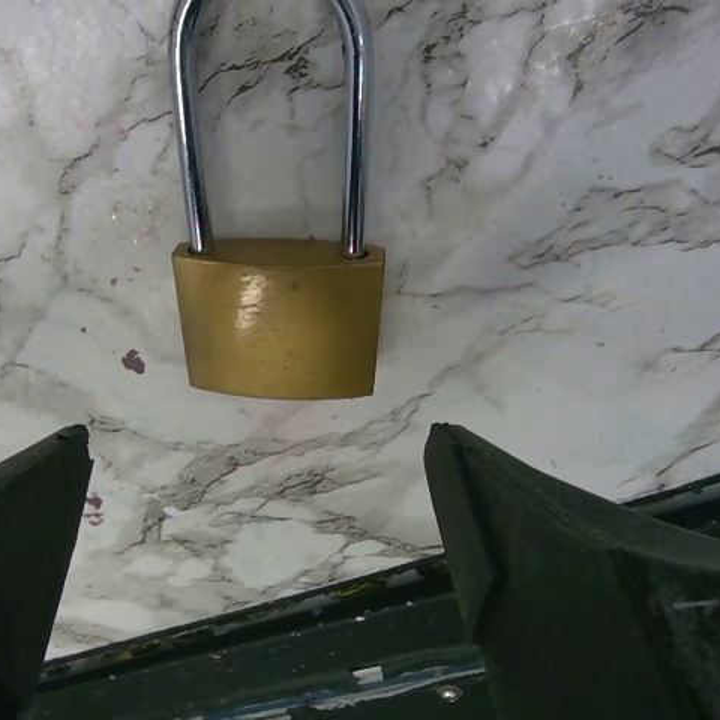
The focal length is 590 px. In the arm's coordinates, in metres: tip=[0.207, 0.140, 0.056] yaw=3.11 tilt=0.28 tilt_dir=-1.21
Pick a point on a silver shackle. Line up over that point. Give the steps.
Silver shackle: at (359, 26)
Where the gripper would land: (275, 377)
Offset right in the picture ≈ 0.020 m
Offset up in the picture ≈ 0.089 m
Picture right, in the arm's axes = (cos(yaw), sin(yaw)) = (cos(3.11), sin(3.11)) = (-1.000, 0.032)
Picture up, in the arm's axes = (-sin(yaw), cos(yaw)) = (-0.032, -1.000)
Move = offset right × picture right + offset up × picture up = 0.020 × (-1.000, 0.032) + 0.089 × (-0.032, -1.000) = (-0.023, -0.088) m
New position = tip + move = (0.207, 0.140) + (-0.023, -0.088) = (0.184, 0.052) m
Length of the move = √((-0.023)² + (-0.088)²) = 0.091 m
Lined up to begin with (within 0.02 m)? 0.091 ≥ 0.02, so no
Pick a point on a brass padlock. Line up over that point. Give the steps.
Brass padlock: at (282, 311)
Where the gripper would land: (275, 377)
Offset right in the picture ≈ 0.002 m
Offset up in the picture ≈ 0.022 m
Picture right, in the arm's axes = (cos(yaw), sin(yaw)) = (cos(3.11), sin(3.11)) = (-1.000, 0.032)
Picture up, in the arm's axes = (-sin(yaw), cos(yaw)) = (-0.032, -1.000)
Move = offset right × picture right + offset up × picture up = 0.002 × (-1.000, 0.032) + 0.022 × (-0.032, -1.000) = (-0.003, -0.022) m
New position = tip + move = (0.207, 0.140) + (-0.003, -0.022) = (0.204, 0.118) m
Length of the move = √((-0.003)² + (-0.022)²) = 0.022 m
Lined up to begin with (within 0.02 m)? 0.022 ≥ 0.02, so no
